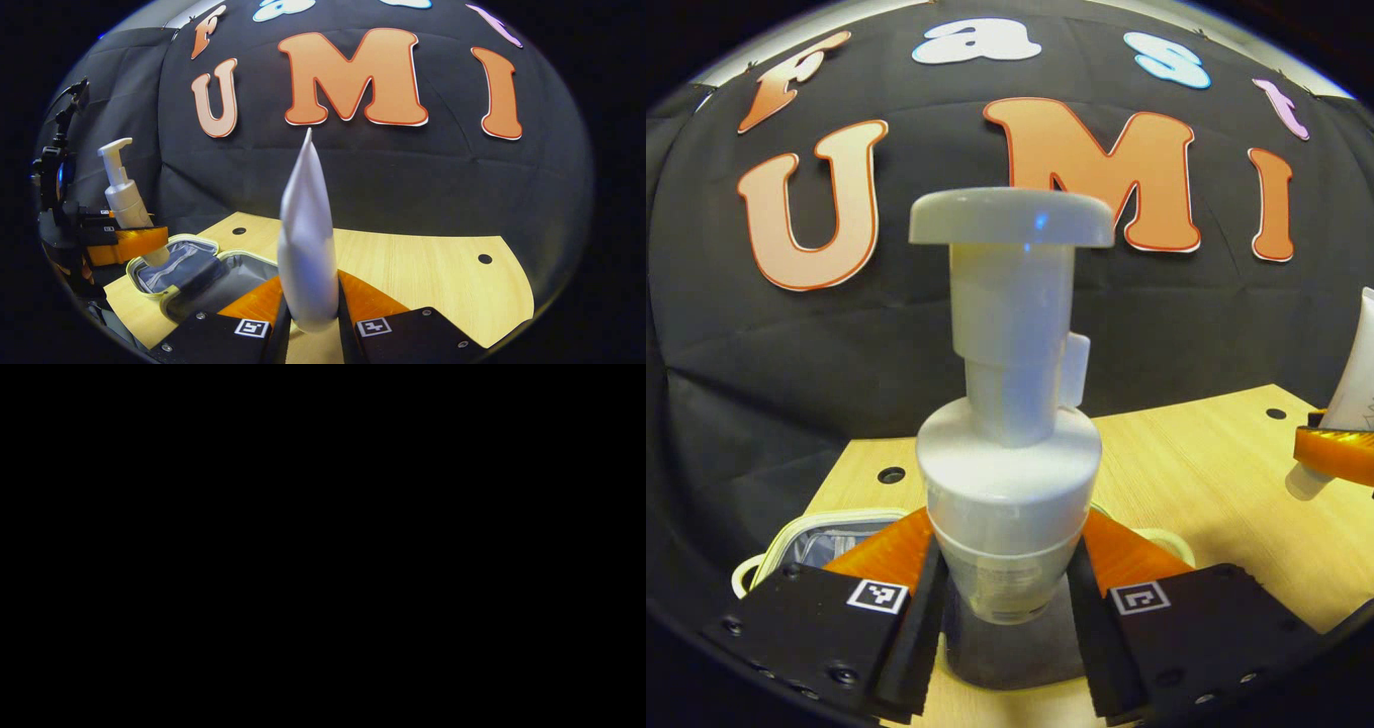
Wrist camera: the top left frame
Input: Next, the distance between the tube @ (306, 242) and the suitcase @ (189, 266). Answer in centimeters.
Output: 45.2 centimeters.
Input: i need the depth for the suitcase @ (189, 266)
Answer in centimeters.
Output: 33.9 centimeters.
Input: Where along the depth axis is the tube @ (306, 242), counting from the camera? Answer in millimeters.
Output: 87 millimeters.
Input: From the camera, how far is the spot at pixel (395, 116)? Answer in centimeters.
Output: 40.8 centimeters.
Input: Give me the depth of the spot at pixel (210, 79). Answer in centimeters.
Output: 51.9 centimeters.
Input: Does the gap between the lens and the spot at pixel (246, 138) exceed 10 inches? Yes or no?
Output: Yes.
